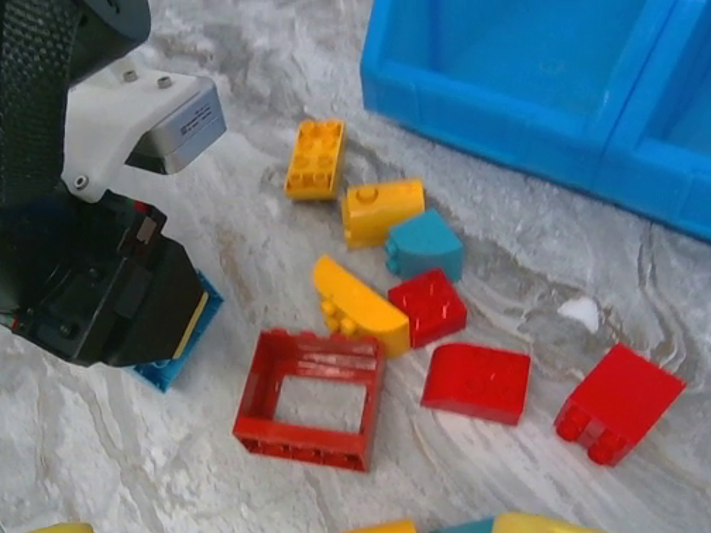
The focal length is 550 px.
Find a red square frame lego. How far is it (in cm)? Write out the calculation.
Position in the image: (299, 356)
Edge pixels: (246, 385), (377, 407)
Size in pixels = sqrt((377 - 246)**2 + (407 - 385)**2) = 133 px
True size ~ 6.6 cm
Distance from the camera = focal length * true size / size in pixels = 550 * 6.6 / 133 = 27.3 cm
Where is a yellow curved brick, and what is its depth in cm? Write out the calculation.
Position in the image: (356, 310)
Edge pixels: (313, 281), (406, 351)
Size in pixels = sqrt((406 - 313)**2 + (351 - 281)**2) = 116 px
True size ~ 6.1 cm
Distance from the camera = focal length * true size / size in pixels = 550 * 6.1 / 116 = 28.9 cm
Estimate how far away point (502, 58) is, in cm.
39.3
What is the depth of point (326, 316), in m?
0.30
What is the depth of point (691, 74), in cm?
28.7
